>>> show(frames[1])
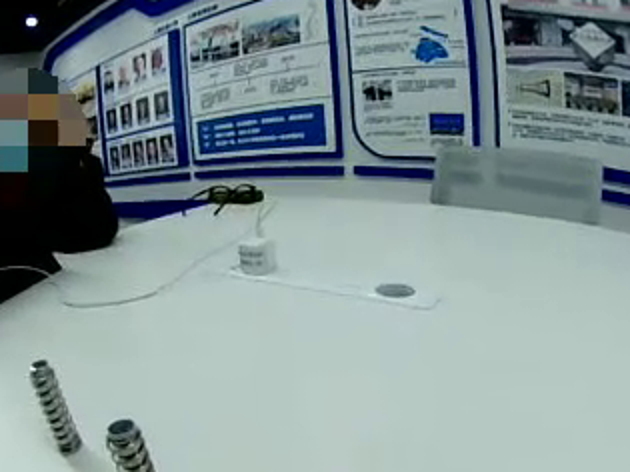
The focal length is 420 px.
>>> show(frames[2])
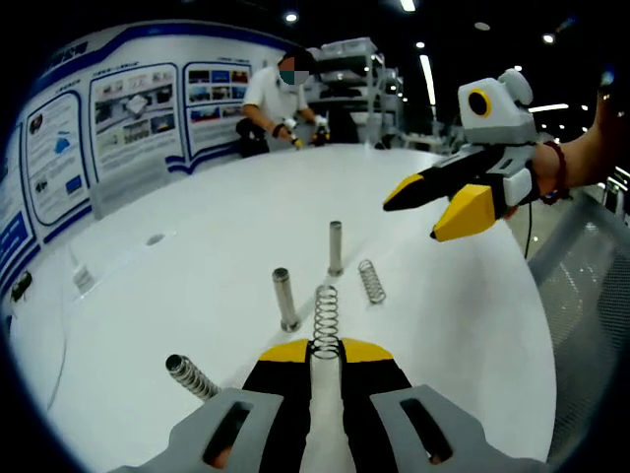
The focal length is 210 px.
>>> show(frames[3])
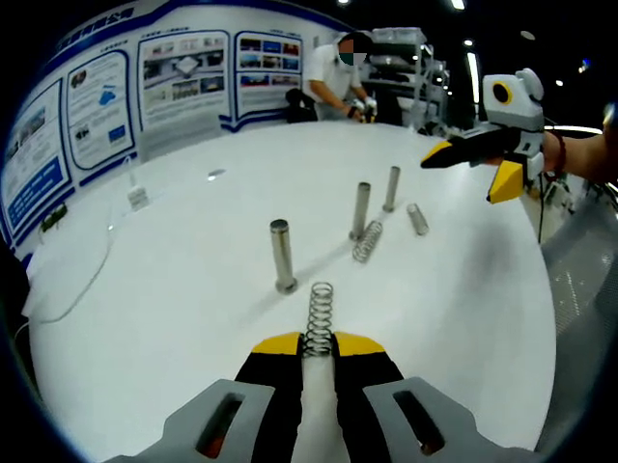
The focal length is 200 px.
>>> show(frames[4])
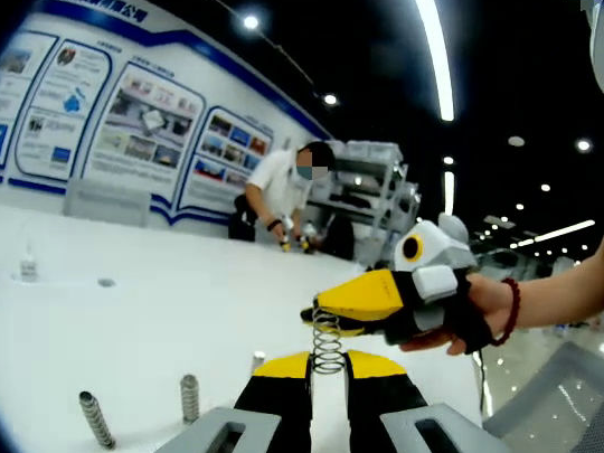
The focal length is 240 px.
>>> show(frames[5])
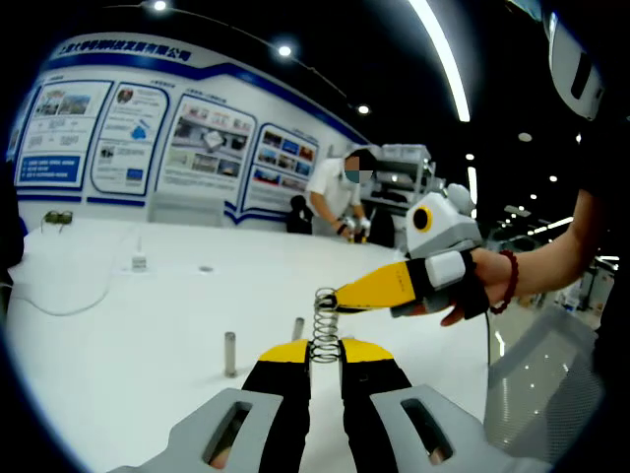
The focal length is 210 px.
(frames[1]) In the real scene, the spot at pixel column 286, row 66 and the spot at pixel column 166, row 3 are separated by 1.28 metres, point to point.
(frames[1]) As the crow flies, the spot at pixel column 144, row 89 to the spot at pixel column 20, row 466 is 3.40 metres.
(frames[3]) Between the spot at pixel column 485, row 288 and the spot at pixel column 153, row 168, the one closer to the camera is the spot at pixel column 485, row 288.
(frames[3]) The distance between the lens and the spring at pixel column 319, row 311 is 0.14 metres.
